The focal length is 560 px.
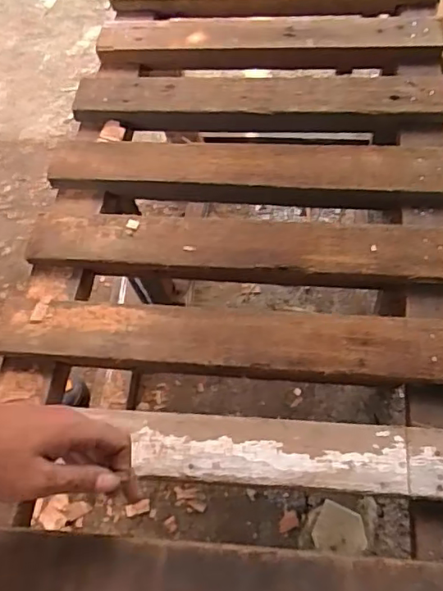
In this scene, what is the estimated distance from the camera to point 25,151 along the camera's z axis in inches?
49.55

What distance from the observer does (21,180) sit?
4.015 feet

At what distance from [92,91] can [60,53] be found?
785 millimetres

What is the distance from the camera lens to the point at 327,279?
0.567 m

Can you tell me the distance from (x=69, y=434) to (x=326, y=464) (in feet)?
0.682

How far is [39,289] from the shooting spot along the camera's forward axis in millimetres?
613

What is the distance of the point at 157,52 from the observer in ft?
2.377

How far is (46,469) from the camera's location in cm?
40.2

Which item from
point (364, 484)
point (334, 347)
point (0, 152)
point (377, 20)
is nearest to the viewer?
point (364, 484)

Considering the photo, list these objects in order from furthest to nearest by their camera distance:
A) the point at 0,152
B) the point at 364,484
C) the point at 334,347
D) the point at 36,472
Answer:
the point at 0,152 → the point at 334,347 → the point at 364,484 → the point at 36,472

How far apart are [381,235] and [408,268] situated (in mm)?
45

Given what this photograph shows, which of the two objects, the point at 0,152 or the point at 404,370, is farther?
the point at 0,152

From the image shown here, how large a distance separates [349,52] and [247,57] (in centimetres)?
13.4

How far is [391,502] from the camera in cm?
86.7

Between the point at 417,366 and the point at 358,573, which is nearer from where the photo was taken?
the point at 358,573

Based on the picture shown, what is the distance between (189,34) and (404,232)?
0.394m

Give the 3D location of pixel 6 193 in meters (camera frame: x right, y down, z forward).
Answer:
(-0.455, -0.219, 1.218)

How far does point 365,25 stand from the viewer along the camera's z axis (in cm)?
68.0

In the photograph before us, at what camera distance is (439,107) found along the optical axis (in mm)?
612

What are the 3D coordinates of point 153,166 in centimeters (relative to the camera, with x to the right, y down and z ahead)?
(-7.7, -14.9, 64.0)

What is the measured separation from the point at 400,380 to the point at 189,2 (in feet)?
1.952

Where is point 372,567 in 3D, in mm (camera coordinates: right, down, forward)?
(116, 208, 437)
